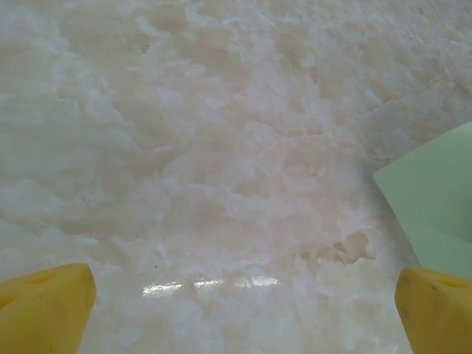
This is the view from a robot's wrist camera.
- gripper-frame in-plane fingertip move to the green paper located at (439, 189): Right 16.3 cm and down 5.4 cm.
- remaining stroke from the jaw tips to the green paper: 15.5 cm.
